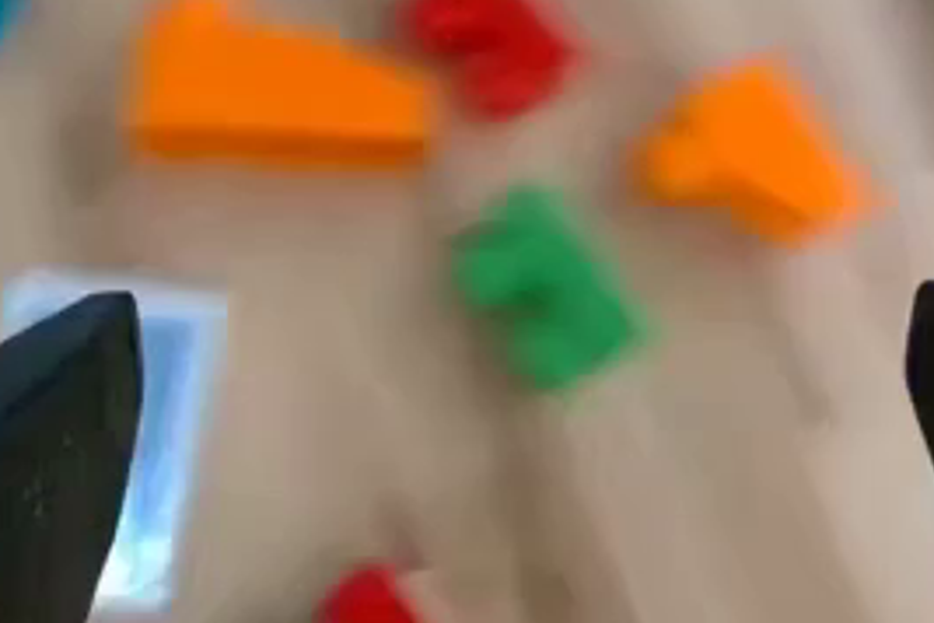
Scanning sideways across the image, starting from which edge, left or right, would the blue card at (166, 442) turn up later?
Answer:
right
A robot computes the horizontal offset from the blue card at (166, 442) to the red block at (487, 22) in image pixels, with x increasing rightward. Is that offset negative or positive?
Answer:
positive
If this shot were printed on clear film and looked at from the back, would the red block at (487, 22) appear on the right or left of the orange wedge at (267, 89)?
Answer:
left
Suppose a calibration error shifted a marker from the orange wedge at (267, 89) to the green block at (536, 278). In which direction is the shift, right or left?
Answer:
right
